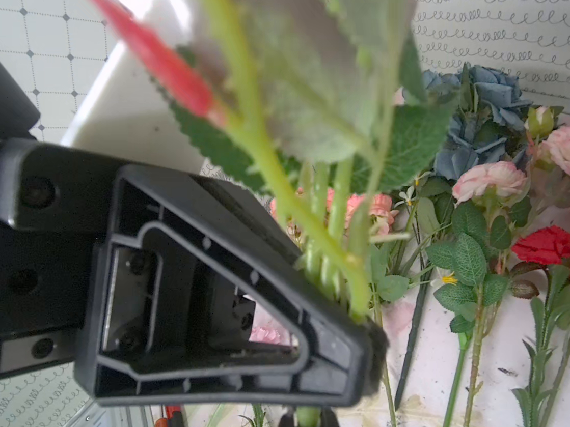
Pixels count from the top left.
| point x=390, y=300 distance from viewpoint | 0.394 metres |
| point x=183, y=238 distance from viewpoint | 0.090 metres |
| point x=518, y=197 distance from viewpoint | 0.341 metres |
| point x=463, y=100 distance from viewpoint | 0.415 metres |
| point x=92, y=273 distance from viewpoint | 0.102 metres |
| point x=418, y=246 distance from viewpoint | 0.423 metres |
